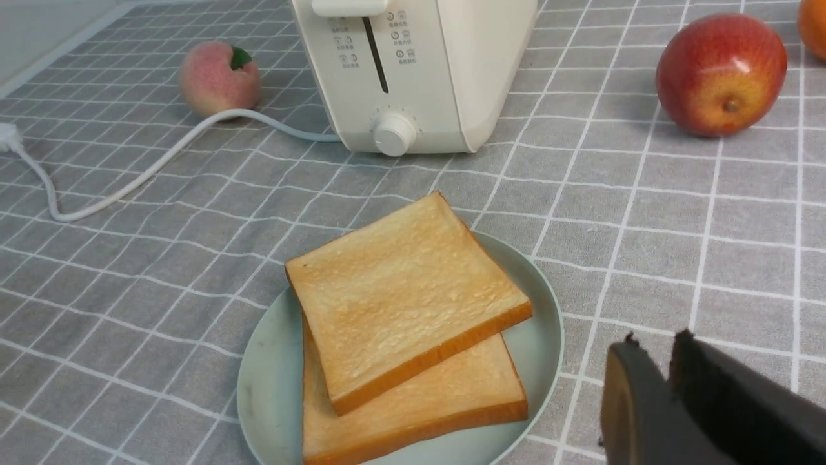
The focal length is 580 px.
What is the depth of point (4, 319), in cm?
46.9
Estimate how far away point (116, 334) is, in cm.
42.2
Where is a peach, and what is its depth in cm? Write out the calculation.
Pixel: (219, 76)
Opposite edges: (179, 84), (258, 69)
Size in the image = sqrt((258 - 179)^2 + (84 - 69)^2) = 80 px
Real size: about 7.7 cm
Depth = focal length * real size / size in the image = 580 * 7.7 / 80 = 55.8 cm
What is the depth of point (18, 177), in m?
0.65
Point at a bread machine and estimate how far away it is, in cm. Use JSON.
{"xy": [414, 59], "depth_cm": 40.5}
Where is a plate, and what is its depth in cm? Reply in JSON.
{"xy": [477, 446], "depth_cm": 29.3}
